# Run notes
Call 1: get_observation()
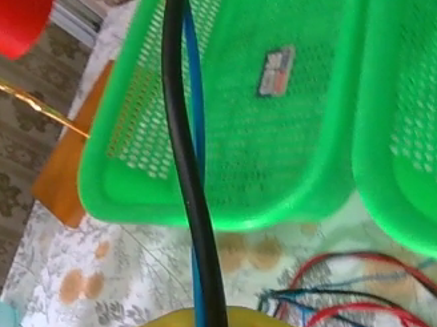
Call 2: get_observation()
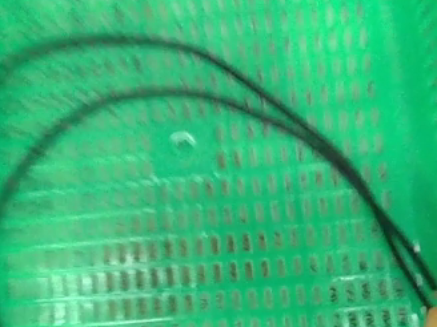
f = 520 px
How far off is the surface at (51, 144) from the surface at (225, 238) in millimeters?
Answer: 88
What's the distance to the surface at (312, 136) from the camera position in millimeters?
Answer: 219
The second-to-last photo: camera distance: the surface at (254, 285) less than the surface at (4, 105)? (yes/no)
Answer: Yes.
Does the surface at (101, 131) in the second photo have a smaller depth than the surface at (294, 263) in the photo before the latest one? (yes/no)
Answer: Yes.
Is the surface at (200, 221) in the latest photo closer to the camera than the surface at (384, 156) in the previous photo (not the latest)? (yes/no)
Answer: Yes.
